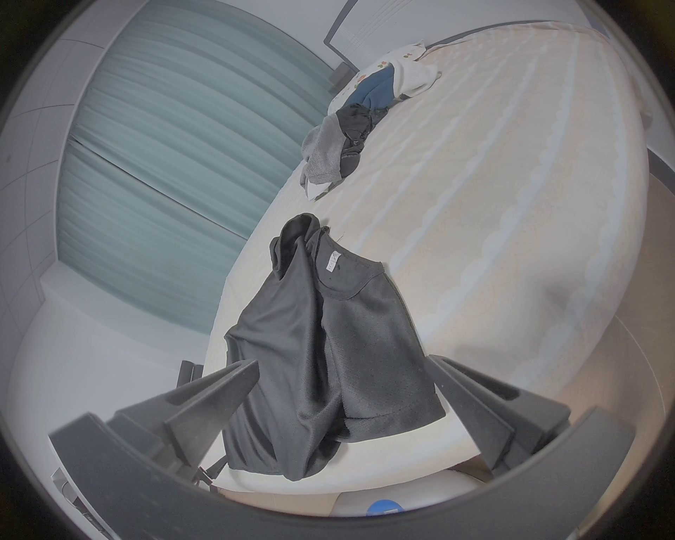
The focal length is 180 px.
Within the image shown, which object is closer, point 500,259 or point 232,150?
point 500,259

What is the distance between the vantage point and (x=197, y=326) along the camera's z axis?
204.6cm

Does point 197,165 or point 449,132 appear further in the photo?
point 197,165

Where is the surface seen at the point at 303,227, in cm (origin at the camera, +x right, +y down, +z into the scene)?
(-6.7, -8.7, 36.1)

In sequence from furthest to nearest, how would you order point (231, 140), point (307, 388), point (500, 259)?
point (231, 140), point (307, 388), point (500, 259)

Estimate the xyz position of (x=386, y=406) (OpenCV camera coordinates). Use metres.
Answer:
(0.038, 0.104, 0.117)

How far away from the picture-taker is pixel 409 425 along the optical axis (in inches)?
3.86

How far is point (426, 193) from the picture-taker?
0.633ft

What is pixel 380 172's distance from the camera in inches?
11.34

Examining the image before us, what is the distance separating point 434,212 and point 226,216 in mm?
1762

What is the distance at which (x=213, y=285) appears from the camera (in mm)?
1809

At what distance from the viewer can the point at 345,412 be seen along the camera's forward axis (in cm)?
14.0

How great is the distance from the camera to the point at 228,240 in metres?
1.597

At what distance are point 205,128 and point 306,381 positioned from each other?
5.938ft

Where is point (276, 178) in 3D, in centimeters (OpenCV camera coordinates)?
(-52.4, -80.5, 143.4)

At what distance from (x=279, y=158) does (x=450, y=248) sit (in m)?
1.624

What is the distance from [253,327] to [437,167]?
1.559ft

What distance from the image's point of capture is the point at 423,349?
0.424 feet

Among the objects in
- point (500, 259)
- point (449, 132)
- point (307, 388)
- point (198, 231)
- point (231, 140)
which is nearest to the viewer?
point (500, 259)

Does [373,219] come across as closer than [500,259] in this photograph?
No

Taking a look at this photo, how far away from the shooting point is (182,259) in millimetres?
1530

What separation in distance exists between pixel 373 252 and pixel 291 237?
0.698ft

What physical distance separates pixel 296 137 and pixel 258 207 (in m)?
0.699
